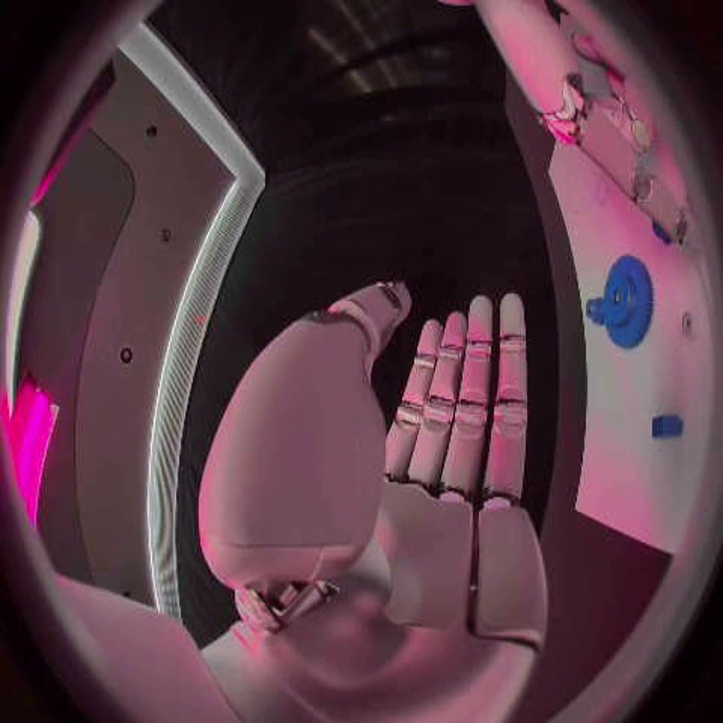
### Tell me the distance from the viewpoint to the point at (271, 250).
948 mm

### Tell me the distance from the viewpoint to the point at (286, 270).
853 mm

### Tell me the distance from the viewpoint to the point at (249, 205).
1249 mm

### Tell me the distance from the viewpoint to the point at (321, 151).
1046 mm

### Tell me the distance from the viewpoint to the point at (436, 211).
629 mm

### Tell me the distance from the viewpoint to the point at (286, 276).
842 mm

